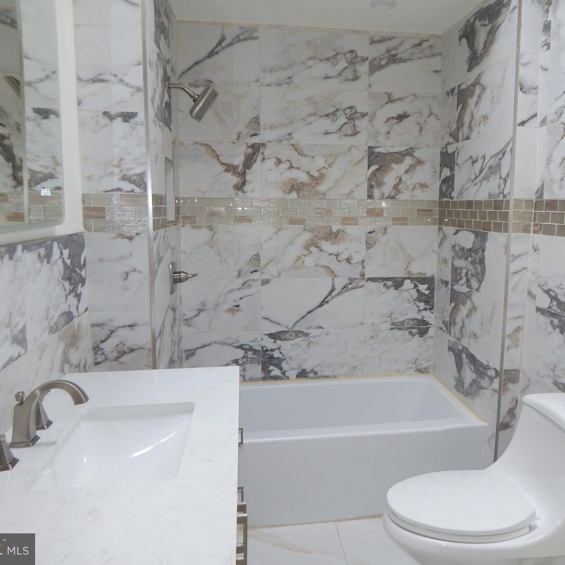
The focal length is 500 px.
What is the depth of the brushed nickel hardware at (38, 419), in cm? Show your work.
Opposite edges: (9, 446), (81, 388)
Real size ≈ 22.6 cm
Size in the image = √((81 − 9)² + (446 − 388)²) = 92 px
Distance = focal length × real size / size in the image = 500 × 22.6 / 92 = 122.8 cm
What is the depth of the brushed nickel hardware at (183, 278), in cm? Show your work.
Opposite edges: (171, 262), (171, 294)
Real size ≈ 15.9 cm
Size in the image = 294 − 262 = 32 px
Distance = focal length × real size / size in the image = 500 × 15.9 / 32 = 248.4 cm
